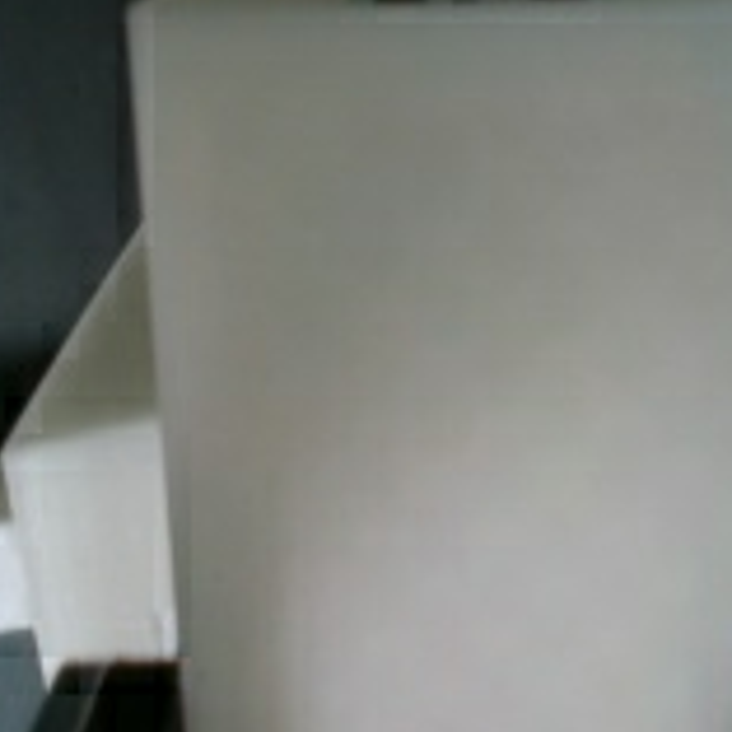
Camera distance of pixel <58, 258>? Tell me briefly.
Pixel <58, 258> is at a depth of 239 millimetres.
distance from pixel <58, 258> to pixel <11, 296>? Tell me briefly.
Pixel <58, 258> and pixel <11, 296> sit about 17 millimetres from each other.
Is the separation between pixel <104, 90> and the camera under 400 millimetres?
Yes
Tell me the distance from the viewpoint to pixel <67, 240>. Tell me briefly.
The distance between the lens and pixel <67, 240> is 237 millimetres.
